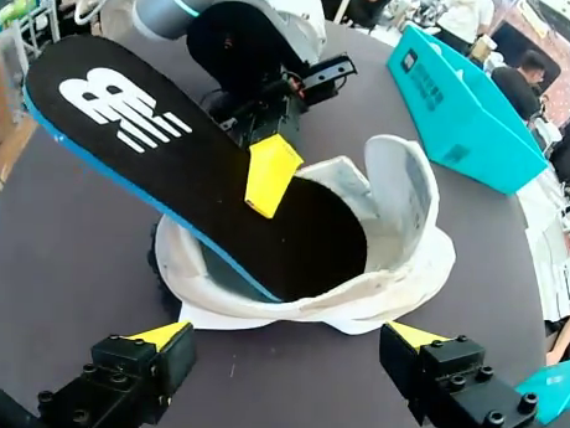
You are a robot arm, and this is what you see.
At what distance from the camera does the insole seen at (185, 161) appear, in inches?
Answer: ~3.9 inches
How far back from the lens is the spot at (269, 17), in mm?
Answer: ~139 millimetres
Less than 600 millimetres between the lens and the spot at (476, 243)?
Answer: yes
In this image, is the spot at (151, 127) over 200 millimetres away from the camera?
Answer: no
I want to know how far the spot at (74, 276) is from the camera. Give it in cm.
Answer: ~18.3 centimetres
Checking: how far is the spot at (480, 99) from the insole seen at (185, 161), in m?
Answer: ~0.821 metres
